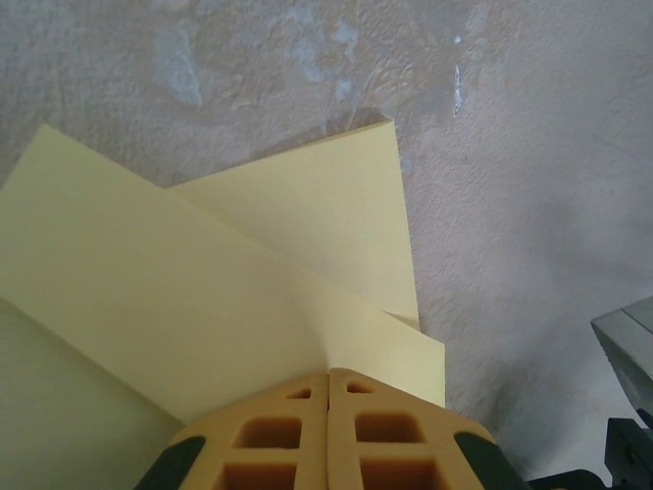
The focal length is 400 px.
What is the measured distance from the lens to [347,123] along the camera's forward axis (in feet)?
0.274

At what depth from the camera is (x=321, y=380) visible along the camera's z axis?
0.279 feet

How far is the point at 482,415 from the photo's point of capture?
14.3 cm

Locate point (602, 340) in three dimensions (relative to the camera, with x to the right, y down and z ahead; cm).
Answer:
(9.2, 3.2, 12.9)

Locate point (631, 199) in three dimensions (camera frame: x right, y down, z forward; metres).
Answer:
(0.148, -0.021, 0.189)

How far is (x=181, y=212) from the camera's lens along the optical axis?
2.58 inches

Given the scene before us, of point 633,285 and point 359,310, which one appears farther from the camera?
point 633,285

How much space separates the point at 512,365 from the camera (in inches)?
5.89

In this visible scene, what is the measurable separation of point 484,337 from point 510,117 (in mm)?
71

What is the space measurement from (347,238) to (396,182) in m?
0.019

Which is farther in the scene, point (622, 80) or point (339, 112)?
point (622, 80)

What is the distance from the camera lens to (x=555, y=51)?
12.5 centimetres

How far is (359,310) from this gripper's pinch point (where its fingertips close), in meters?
0.020

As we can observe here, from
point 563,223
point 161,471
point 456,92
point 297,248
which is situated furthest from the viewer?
point 563,223

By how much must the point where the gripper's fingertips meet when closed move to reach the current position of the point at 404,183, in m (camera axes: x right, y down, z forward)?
(0.019, -0.049, 0.003)

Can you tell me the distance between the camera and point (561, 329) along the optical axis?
17.0cm

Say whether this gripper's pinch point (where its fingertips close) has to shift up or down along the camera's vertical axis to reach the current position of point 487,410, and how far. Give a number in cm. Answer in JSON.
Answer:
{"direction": "down", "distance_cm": 2.8}

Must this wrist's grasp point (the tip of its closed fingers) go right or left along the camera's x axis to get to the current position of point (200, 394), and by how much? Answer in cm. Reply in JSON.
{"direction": "left", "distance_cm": 2.3}

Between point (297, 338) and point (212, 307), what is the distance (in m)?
0.021

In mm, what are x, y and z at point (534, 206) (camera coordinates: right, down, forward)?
(73, -12, 136)

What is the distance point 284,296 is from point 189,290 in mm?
20

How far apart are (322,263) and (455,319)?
0.187 ft

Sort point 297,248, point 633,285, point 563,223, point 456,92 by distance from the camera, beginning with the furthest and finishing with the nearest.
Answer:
point 633,285 → point 563,223 → point 456,92 → point 297,248

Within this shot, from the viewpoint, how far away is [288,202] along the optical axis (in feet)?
0.256

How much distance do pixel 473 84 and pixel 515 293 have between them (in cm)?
7.5

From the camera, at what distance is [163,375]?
0.068m

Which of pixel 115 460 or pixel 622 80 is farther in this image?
pixel 622 80
